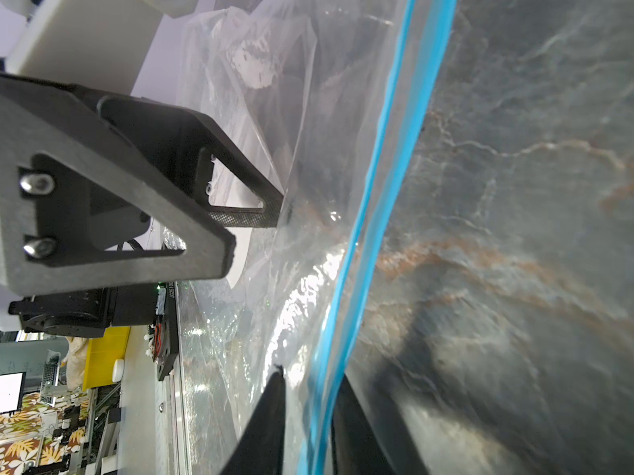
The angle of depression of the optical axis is 38 deg.
